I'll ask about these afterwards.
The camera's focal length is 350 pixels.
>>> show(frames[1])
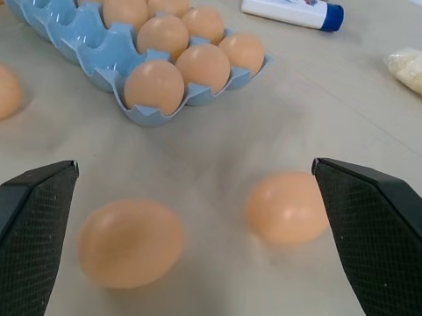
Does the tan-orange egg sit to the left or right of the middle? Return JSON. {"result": "left"}
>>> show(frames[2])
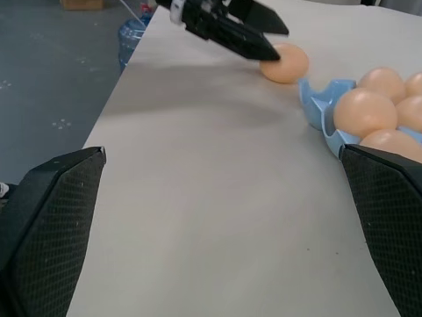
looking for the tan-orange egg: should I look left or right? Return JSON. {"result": "right"}
